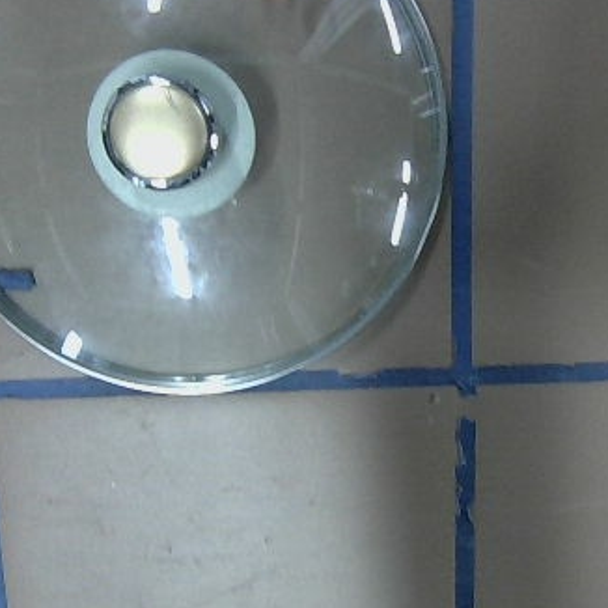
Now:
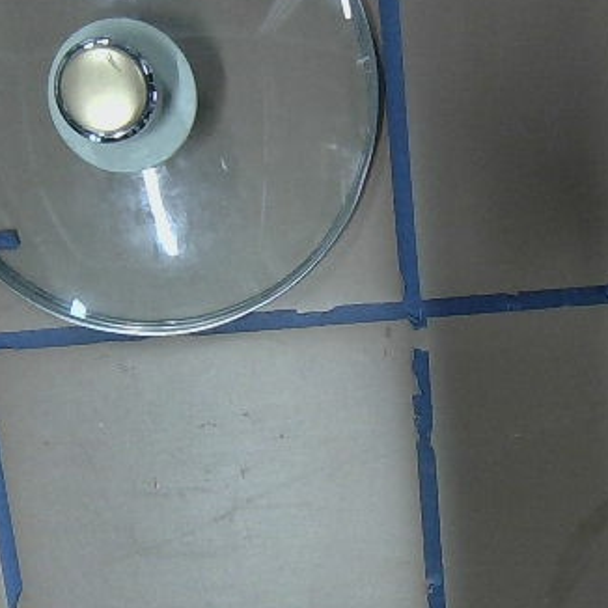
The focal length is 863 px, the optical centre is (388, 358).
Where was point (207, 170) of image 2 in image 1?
[255, 220]
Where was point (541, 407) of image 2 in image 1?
[589, 484]
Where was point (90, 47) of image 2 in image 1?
[146, 83]
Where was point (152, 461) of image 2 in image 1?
[167, 525]
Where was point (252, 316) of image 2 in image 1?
[291, 375]
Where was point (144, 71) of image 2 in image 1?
[205, 114]
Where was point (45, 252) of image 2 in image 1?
[64, 296]
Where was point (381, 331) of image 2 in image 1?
[427, 397]
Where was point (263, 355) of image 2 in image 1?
[298, 417]
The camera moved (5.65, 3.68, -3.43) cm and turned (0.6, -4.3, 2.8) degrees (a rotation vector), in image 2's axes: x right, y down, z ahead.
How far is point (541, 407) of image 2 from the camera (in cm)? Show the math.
In image 1: (589, 484)
Lens distortion: small
Without the rotation = (589, 484) rotated by (-0.6, 4.3, -2.8) degrees = (665, 484)
Parallax in x = 665 - 541 = 124 px
Pixels from centre = 665 - 388 = 277 px
Depth = (focal length * move right - pixels from centre * move ahead) / parallax = (863 * 5.65 - 277 * (-3.43)) / 124 = (4875.95 - (-950.11)) / 124 = 5826.06 / 124 = 47.0 cm
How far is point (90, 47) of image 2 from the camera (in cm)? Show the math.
In image 1: (146, 83)
Lens distortion: small
Without the rotation = (146, 83) rotated by (-0.6, 4.3, -2.8) degrees = (203, 108)
Parallax in x = 203 - 90 = 113 px
Pixels from centre = 203 - 388 = -185 px
Depth = (focal length * move right - pixels from centre * move ahead) / parallax = (863 * 5.65 - (-185) * (-3.43)) / 113 = (4875.95 - 634.55) / 113 = 4241.4 / 113 = 37.5 cm
